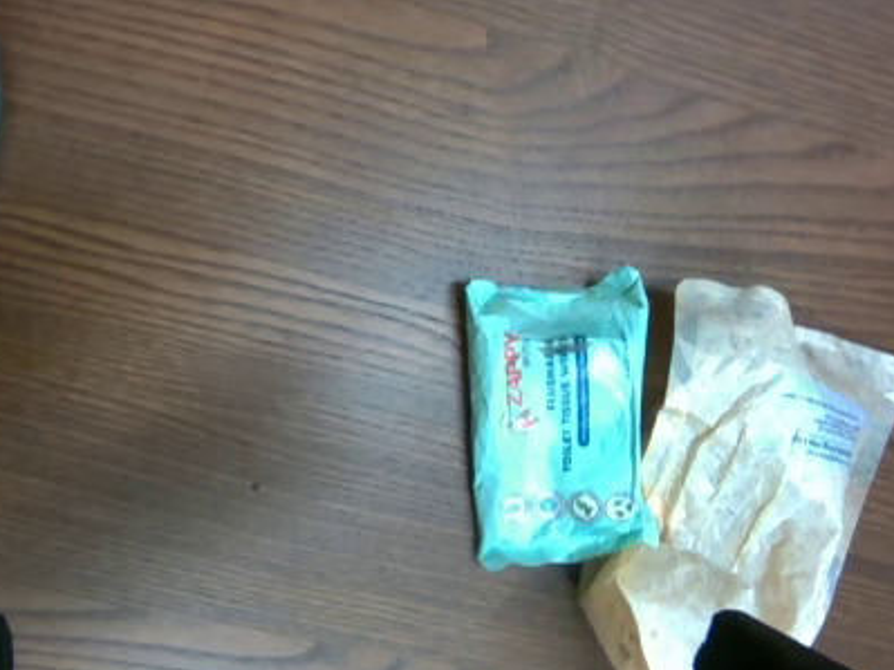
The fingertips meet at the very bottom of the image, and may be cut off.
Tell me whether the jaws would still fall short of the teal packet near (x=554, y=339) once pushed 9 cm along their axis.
Yes.
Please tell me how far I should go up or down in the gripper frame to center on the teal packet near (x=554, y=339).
It's 4.6 cm down.
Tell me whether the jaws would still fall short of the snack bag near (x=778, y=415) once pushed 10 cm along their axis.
Yes.
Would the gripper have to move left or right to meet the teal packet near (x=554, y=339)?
Should be right.
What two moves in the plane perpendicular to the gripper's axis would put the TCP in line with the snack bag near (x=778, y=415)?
Move 17.9 cm right and 7.0 cm down.
